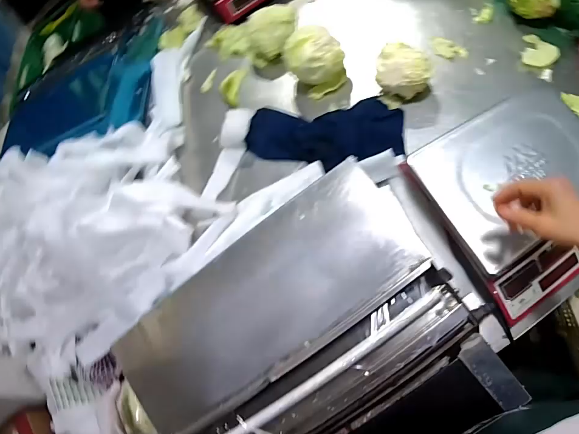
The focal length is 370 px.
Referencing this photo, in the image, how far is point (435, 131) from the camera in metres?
0.643

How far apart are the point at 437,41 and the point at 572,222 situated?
22.70 inches

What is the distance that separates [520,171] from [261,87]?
1.861ft

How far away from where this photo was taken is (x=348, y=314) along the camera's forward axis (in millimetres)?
449

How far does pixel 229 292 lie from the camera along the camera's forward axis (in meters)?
0.508

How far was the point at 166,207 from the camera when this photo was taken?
66.7 centimetres

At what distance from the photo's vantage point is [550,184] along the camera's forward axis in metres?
0.309

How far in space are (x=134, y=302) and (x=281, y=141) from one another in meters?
0.405

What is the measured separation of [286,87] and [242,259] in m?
0.428

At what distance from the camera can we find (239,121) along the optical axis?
709 millimetres

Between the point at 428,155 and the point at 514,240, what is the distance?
0.183 meters

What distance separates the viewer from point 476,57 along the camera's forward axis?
25.71 inches

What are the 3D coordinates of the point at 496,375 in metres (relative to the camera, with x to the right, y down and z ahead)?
(0.270, 0.227, 0.426)

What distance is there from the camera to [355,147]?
62.5cm

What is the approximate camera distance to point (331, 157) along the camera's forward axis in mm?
648

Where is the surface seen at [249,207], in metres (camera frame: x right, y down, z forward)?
(-0.073, -0.017, 0.668)

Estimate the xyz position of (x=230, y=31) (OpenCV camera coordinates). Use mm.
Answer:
(-171, -441, 835)

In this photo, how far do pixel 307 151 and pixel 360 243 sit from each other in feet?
0.874
